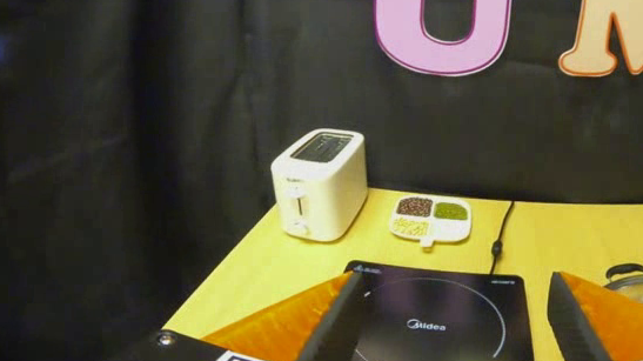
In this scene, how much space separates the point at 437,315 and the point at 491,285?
0.100 meters

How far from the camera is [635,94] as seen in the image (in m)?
0.494

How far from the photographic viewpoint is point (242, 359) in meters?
0.092

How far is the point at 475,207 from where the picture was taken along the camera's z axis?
0.735 m

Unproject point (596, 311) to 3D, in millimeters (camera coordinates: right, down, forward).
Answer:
(86, 57, 97)

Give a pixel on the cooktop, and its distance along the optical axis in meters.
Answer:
(436, 353), 0.389 meters

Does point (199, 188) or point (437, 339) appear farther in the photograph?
point (199, 188)

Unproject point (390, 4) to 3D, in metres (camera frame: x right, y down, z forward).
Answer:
(0.114, -0.379, 0.636)

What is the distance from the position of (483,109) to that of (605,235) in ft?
1.234

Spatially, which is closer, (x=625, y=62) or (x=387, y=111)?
(x=625, y=62)

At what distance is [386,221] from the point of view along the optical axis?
0.736 metres

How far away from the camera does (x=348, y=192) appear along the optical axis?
708mm

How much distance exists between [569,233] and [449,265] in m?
0.252

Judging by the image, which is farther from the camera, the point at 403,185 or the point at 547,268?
the point at 403,185

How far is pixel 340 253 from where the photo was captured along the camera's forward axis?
0.657 meters

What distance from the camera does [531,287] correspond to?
0.500m

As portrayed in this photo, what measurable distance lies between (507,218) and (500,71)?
333 mm

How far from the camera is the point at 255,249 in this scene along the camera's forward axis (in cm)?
68.3
